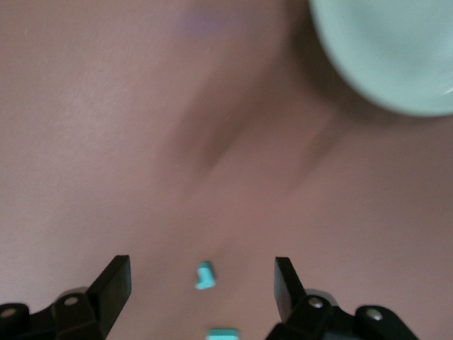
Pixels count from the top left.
to reach the green plate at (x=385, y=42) the gripper should move how much each direction in its frame Right: 0.124 metres, up: 0.138 metres, forward: 0.050 metres
Which direction and how far sideways to align the fingertips with the teal letter? Left: 0.006 metres
Suppose you drive the end effector forward by 0.05 metres. Would you still come up short of the teal letter? (Y/N) Y
